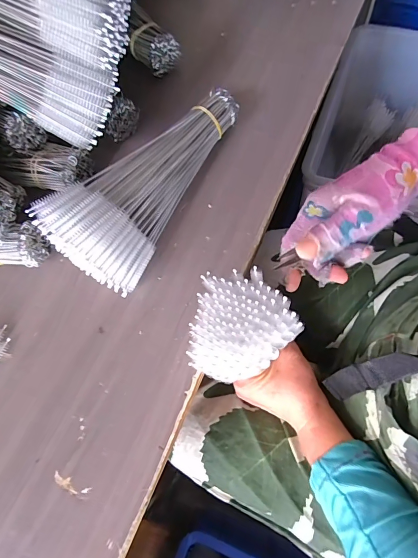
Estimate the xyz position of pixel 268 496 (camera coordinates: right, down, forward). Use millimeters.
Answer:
(60, 217, 347)

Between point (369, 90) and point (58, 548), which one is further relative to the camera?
point (369, 90)

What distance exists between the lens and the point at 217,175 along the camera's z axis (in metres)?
0.40

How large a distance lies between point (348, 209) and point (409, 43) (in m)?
0.70

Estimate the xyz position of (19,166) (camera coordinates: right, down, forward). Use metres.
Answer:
(-0.208, -0.123, 0.382)

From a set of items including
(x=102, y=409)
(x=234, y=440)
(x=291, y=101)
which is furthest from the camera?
(x=291, y=101)

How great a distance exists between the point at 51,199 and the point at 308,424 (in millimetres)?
321

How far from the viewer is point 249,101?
441 millimetres

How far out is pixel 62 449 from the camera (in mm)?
304

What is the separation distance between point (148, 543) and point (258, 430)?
1.627 feet

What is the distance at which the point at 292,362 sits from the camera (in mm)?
339

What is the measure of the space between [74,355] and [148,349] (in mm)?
71

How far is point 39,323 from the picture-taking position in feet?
1.13

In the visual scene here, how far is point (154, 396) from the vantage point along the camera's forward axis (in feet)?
1.03

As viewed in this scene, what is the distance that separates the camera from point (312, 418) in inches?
12.60

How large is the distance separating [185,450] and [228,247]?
0.23m

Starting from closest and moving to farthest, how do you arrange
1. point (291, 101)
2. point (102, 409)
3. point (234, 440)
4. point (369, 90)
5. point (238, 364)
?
point (238, 364) → point (102, 409) → point (234, 440) → point (291, 101) → point (369, 90)

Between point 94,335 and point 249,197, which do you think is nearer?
point 94,335

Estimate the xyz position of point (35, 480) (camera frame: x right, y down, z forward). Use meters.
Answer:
(-0.147, 0.171, 0.295)

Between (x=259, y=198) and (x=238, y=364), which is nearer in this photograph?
(x=238, y=364)

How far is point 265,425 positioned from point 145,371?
0.482 ft

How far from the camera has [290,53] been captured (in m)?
0.46

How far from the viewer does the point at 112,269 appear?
31.1 cm
